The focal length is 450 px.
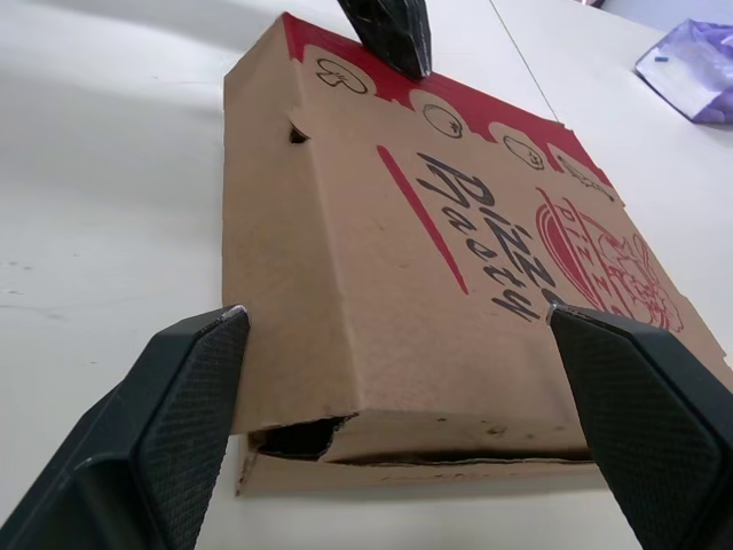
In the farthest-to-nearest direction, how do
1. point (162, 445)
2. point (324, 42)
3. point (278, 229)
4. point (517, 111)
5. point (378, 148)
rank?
point (517, 111)
point (324, 42)
point (378, 148)
point (278, 229)
point (162, 445)

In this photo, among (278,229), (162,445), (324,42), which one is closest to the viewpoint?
(162,445)

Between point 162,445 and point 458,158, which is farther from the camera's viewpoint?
point 458,158

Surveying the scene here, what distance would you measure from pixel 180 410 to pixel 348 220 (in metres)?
0.06

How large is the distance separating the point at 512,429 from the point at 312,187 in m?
0.08

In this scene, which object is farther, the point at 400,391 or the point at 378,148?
the point at 378,148

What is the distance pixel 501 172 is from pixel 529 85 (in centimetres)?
25.1

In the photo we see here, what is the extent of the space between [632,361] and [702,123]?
0.52 m

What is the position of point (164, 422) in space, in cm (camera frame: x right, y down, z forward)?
(-2.8, 2.0, 6.1)

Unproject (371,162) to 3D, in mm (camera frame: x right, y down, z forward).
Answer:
(1, -36, 141)

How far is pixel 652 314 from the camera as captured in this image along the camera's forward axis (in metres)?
0.18

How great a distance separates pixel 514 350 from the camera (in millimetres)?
118

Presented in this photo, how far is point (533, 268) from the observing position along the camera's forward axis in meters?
0.15

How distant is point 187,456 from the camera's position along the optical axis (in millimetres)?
68

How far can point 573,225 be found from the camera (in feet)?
0.63

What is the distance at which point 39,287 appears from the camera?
15.1 centimetres

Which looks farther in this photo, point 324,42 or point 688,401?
point 324,42

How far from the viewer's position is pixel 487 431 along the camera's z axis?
0.10 metres

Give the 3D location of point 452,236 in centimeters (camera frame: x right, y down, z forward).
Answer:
(2.6, -1.3, 13.8)

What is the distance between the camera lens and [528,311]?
13.4 centimetres

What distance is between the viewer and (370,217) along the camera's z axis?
119 mm

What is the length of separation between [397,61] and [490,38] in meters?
0.29
